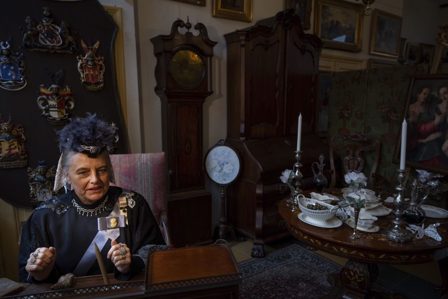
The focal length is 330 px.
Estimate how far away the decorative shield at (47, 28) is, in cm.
261.1
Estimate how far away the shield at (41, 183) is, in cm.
277.0
